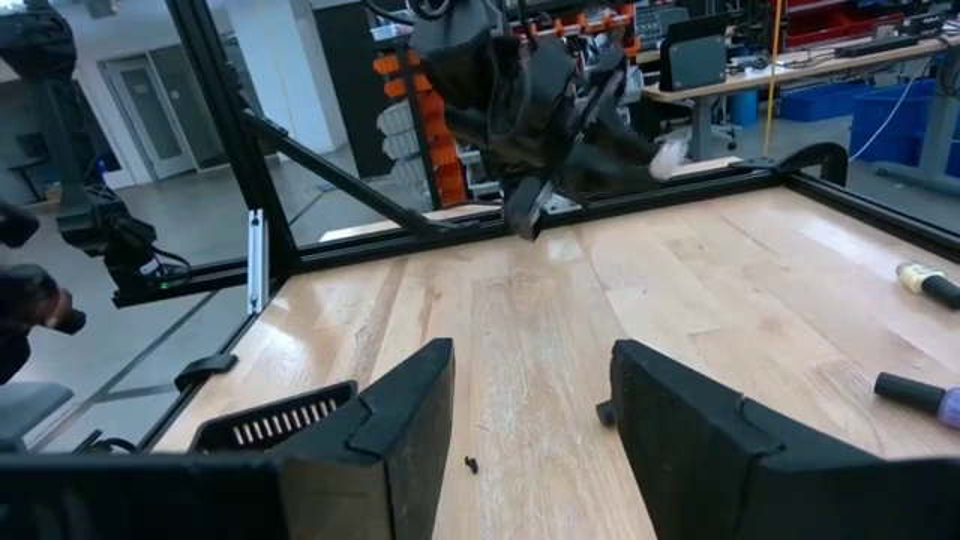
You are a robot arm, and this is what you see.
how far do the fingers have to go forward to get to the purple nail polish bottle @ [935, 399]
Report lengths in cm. 14.5 centimetres.
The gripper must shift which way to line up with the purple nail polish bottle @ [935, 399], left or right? Right.
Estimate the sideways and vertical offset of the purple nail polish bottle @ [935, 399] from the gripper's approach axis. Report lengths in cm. Right by 25.6 centimetres / down by 11.5 centimetres.
